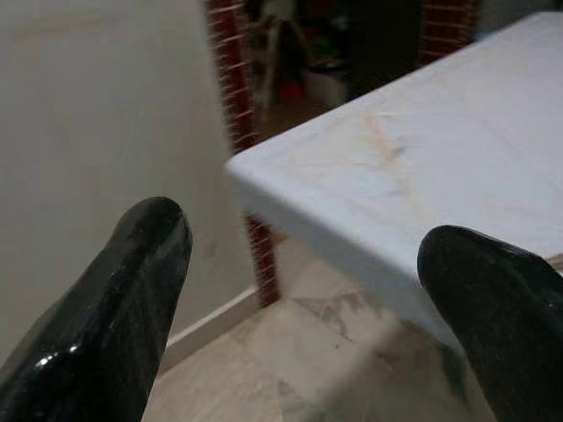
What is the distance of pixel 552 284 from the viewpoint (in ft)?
0.224

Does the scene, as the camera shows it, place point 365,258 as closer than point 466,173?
Yes

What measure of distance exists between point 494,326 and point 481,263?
13 mm

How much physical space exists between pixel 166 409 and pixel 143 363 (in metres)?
0.966

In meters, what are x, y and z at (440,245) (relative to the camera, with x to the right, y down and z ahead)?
(0.040, 0.009, 0.097)

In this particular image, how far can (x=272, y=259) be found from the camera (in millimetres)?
1034

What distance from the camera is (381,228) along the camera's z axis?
272 mm

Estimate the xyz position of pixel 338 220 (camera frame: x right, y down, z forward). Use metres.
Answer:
(0.041, 0.007, 0.284)

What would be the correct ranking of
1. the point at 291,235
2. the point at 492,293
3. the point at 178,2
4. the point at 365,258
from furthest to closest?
the point at 178,2 → the point at 291,235 → the point at 365,258 → the point at 492,293

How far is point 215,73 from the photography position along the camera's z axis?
2.519 ft

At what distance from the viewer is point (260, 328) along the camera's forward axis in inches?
41.08

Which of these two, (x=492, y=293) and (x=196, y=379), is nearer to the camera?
(x=492, y=293)

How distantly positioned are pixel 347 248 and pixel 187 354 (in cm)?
84.9

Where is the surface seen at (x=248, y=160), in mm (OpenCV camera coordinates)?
(-31, -47, 368)

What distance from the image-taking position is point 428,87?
0.486 m

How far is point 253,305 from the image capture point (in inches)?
42.20

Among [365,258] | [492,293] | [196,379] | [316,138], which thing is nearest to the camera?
[492,293]

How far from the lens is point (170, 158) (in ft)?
2.594

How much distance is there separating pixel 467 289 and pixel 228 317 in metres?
0.998

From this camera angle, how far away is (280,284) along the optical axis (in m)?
1.160

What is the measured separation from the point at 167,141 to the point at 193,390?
1.927 feet

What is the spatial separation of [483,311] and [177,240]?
2.70 inches
